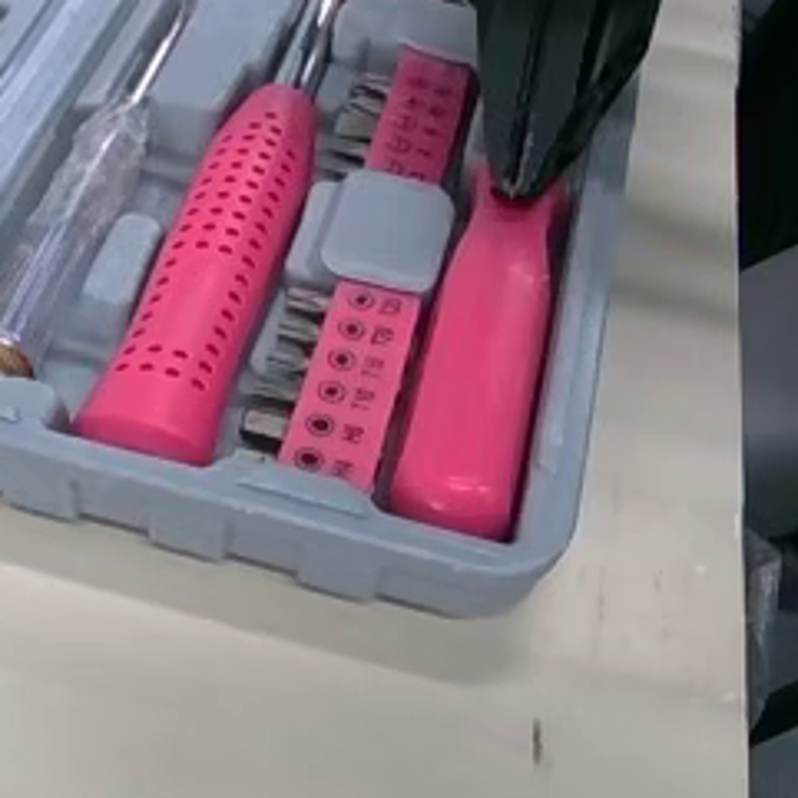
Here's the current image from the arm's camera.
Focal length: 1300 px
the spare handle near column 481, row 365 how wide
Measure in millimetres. Looks like 21 millimetres.
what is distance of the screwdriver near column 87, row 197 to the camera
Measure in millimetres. I'd say 249 millimetres.
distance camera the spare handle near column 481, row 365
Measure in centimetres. Its depth is about 22.7 centimetres.
